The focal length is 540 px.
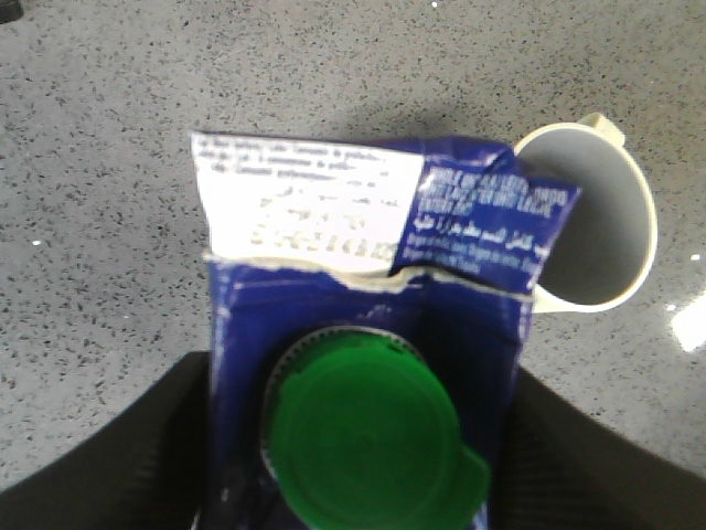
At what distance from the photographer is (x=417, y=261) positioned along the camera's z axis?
95mm

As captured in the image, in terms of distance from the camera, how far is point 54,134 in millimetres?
276

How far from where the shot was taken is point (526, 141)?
248 mm

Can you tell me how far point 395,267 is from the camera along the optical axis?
95mm

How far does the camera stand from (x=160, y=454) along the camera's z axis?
3.15 inches

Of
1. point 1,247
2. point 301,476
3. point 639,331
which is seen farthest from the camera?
point 639,331

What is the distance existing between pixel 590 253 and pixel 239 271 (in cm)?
22.3

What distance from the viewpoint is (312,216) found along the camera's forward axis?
8.8 centimetres

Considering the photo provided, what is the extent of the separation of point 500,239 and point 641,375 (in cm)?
31.0

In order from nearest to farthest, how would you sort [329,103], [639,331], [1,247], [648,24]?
[1,247], [329,103], [639,331], [648,24]

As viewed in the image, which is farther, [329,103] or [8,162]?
[329,103]

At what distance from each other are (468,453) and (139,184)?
0.244m

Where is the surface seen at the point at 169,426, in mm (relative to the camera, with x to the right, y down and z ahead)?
(-28, 29, 84)

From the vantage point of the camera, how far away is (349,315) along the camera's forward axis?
0.095 m

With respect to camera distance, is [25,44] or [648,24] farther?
[648,24]

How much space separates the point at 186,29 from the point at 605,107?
0.274 metres

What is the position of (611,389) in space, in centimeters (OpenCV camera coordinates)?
(15.9, 9.1, 33.6)

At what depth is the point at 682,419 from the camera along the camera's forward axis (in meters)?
0.346

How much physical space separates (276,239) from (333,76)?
0.843 ft

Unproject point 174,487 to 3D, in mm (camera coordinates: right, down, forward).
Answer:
(-28, 39, 86)

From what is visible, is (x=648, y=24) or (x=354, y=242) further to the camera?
(x=648, y=24)

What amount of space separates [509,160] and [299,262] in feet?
0.123

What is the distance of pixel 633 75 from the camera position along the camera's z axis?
0.382 metres
